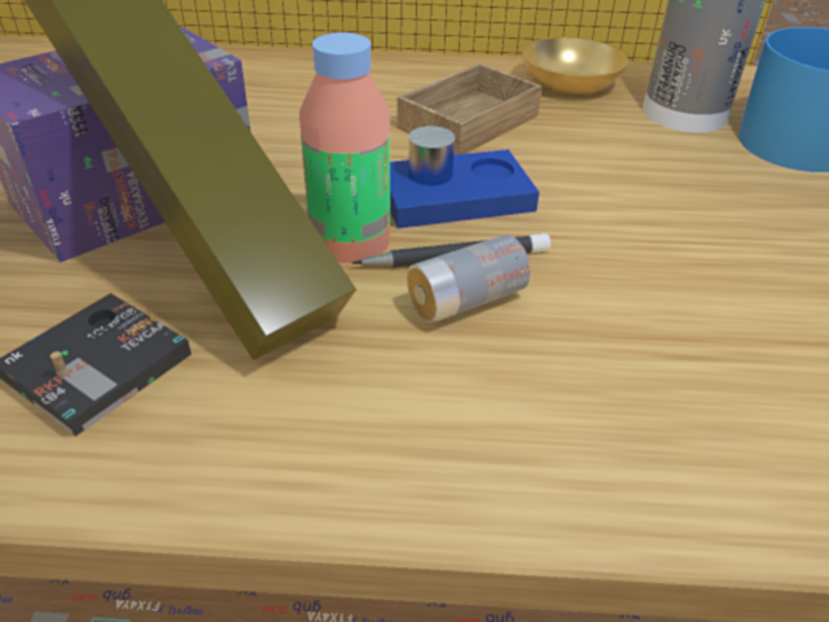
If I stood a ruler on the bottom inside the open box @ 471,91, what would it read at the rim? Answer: 2 centimetres
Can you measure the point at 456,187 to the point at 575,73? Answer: 25 centimetres
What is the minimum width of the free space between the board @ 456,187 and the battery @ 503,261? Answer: 6 centimetres
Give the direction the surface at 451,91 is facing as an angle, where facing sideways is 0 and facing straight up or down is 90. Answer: 0 degrees
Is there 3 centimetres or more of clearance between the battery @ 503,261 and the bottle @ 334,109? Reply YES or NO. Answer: YES
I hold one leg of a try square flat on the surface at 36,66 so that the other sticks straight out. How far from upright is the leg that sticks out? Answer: 0 degrees
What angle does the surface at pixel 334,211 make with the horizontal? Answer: 90 degrees
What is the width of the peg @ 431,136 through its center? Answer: 3 centimetres
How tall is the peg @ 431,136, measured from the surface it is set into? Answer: 3 centimetres
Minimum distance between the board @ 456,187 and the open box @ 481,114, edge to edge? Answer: 2 centimetres
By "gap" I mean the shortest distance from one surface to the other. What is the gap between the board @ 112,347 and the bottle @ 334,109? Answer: 10 centimetres
